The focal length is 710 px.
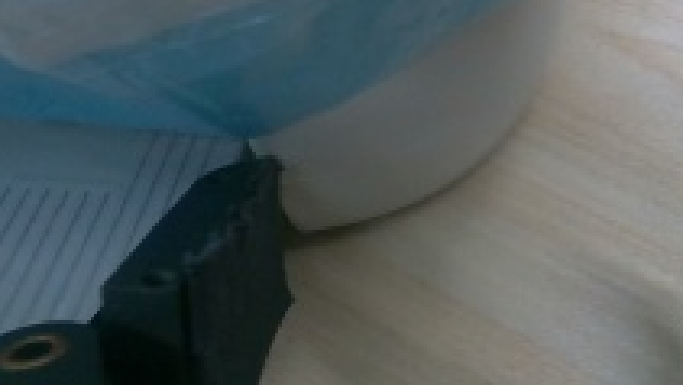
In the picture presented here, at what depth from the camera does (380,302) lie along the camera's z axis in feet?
0.403

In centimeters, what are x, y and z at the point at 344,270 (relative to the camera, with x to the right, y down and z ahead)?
(0.1, 1.4, 12.7)

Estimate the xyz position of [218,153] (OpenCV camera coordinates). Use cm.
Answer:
(-2.0, -0.6, 11.7)

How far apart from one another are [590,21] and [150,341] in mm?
120

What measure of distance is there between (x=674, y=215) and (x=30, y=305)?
0.350 ft

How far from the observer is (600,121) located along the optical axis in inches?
5.29

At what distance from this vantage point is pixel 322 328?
0.123 metres

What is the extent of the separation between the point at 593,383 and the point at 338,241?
0.050m

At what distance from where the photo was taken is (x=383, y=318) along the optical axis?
0.398 feet

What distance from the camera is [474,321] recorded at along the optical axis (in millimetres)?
118

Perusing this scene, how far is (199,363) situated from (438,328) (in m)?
0.059

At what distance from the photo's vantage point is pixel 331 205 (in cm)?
11.5

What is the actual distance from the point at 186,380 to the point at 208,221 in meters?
0.018

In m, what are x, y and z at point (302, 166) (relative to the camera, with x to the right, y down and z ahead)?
(-0.005, -0.004, 0.101)

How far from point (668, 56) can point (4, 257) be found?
12.8 centimetres

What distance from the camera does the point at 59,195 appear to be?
11.8cm

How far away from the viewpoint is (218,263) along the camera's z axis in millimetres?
74

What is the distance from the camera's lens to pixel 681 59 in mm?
139
